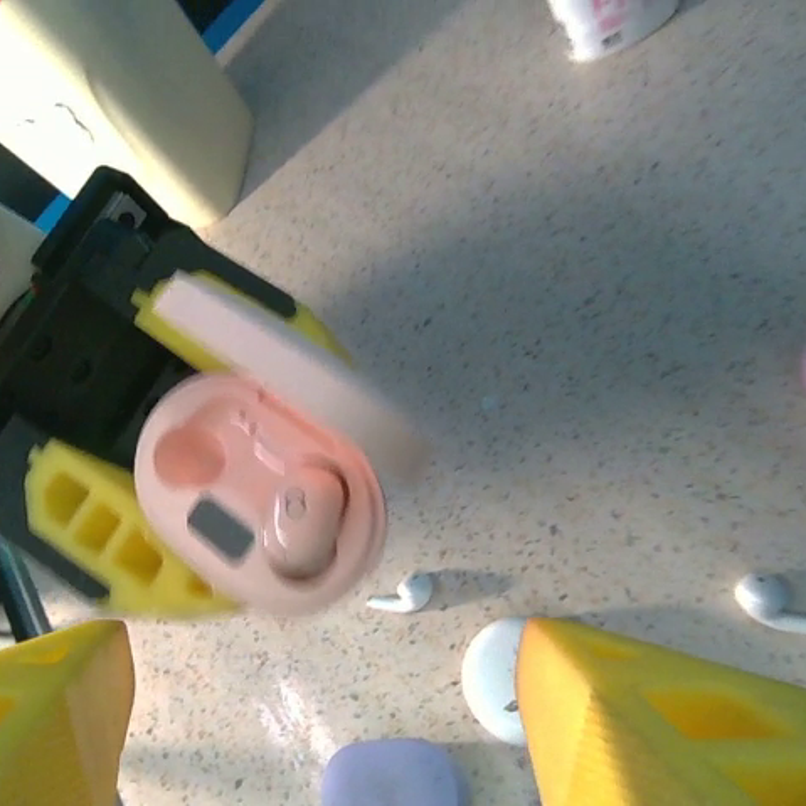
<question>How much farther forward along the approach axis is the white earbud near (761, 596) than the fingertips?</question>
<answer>Approx. 0.115 meters.</answer>
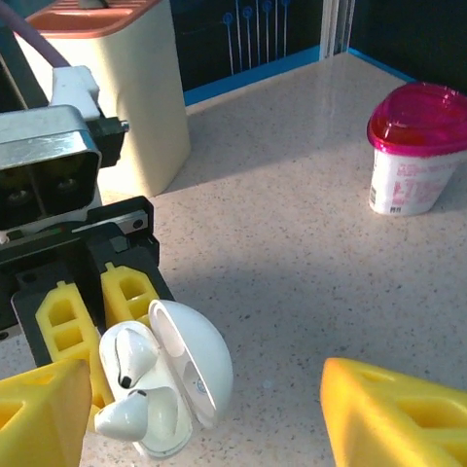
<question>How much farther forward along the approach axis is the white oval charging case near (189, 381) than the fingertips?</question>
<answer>Approx. 0.027 meters.</answer>
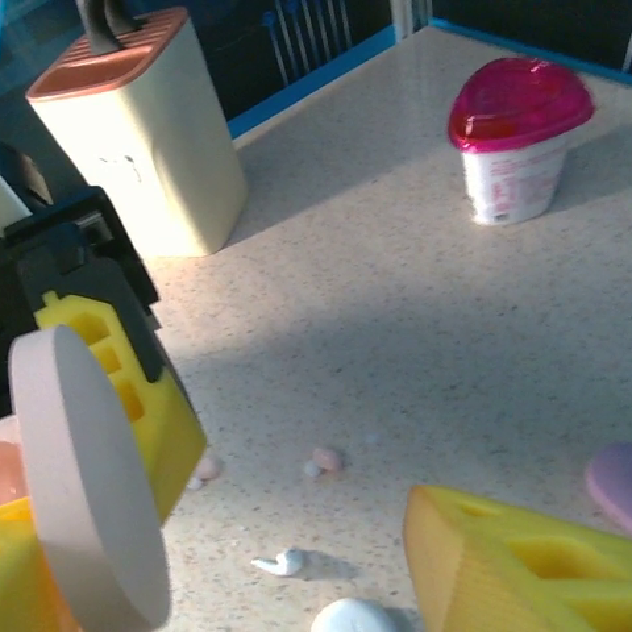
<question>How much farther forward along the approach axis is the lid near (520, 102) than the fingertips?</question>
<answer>Approx. 0.339 meters.</answer>
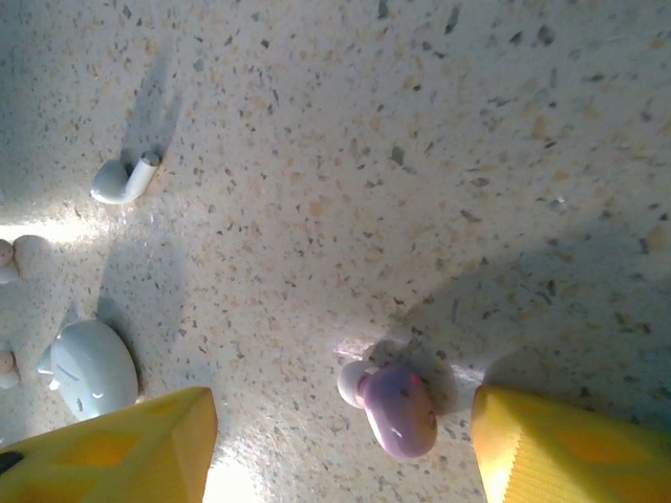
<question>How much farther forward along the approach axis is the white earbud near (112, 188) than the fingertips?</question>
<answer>Approx. 0.074 meters.</answer>
